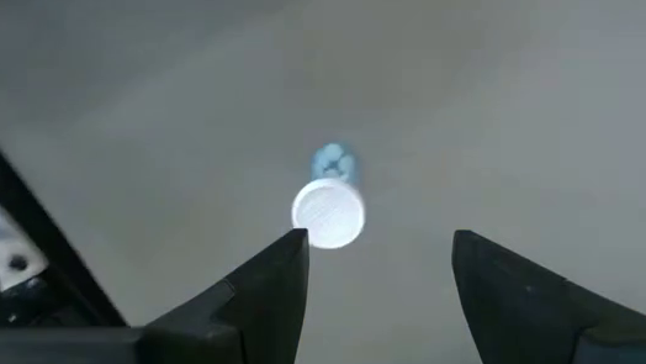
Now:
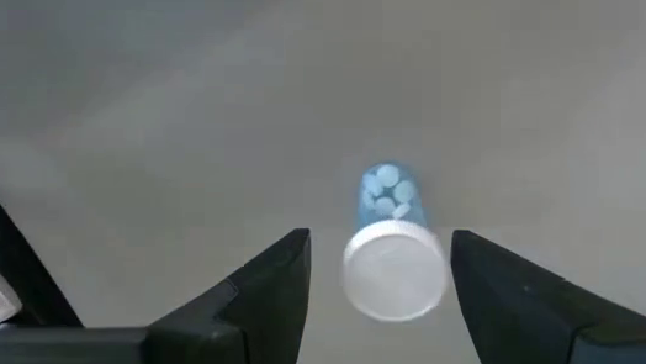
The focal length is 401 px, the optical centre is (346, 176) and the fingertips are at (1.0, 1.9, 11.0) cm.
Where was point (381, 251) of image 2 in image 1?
[319, 197]
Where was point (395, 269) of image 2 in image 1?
[328, 211]
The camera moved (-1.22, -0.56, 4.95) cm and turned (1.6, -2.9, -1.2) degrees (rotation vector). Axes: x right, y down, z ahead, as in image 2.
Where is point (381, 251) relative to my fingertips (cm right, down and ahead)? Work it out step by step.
In image 1: (319, 197)
Lens distortion: small
Corrected for the turn = (319, 197) rotated by (-1.6, 2.9, 1.2) degrees = (339, 208)
Disparity in y = 208 - 251 = -43 px
Pixels from centre = 208 - 176 = 32 px
Depth = (focal length * move down - pixels from centre * move ahead) / disparity = (401 * (-0.56) - 32 * 4.95) / (-43) = (-224.56 - 158.4) / (-43) = -382.96 / (-43) = 8.9 cm
Right of the camera = (x - centre x) * depth / focal length = (381 - 346) * 8.9 / 401 = 0.8 cm
Down from the camera = (y - centre y) * depth / focal length = (251 - 176) * 8.9 / 401 = 1.7 cm
From the fingertips = (right, down, depth) - fingertips = (0.8, 1.7, 8.9) - (1.0, 1.9, 11.0) = (-0.2, -0.2, -2.1) cm
Would the fingertips close on that exact spot? yes
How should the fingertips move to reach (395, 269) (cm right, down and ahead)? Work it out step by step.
In image 1: (328, 211)
Lens distortion: small
Corrected for the turn = (328, 211) rotated by (-1.6, 2.9, 1.2) degrees = (347, 222)
Disparity in x = 347 - 395 = -48 px
Pixels from centre = 347 - 346 = 1 px
Depth = (focal length * move right - pixels from centre * move ahead) / disparity = (401 * (-1.22) - 1 * 4.95) / (-48) = (-489.22 - 4.95) / (-48) = -494.17 / (-48) = 10.3 cm
Right of the camera = (x - centre x) * depth / focal length = (395 - 346) * 10.3 / 401 = 1.3 cm
Down from the camera = (y - centre y) * depth / focal length = (269 - 176) * 10.3 / 401 = 2.4 cm
From the fingertips = (right, down, depth) - fingertips = (1.3, 2.4, 10.3) - (1.0, 1.9, 11.0) = (0.3, 0.5, -0.7) cm
Would the fingertips close on that exact spot? yes
